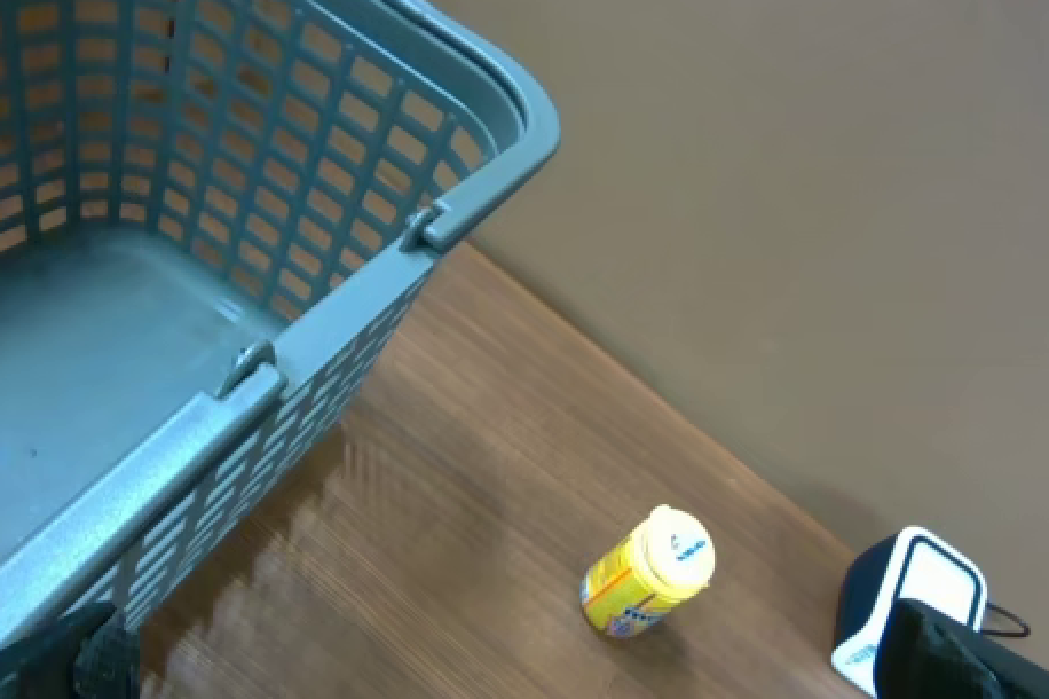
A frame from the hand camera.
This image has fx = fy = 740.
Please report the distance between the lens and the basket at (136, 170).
Close to 19.9 inches.

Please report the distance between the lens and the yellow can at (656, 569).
Close to 18.5 inches.

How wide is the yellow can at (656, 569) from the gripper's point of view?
2.0 inches

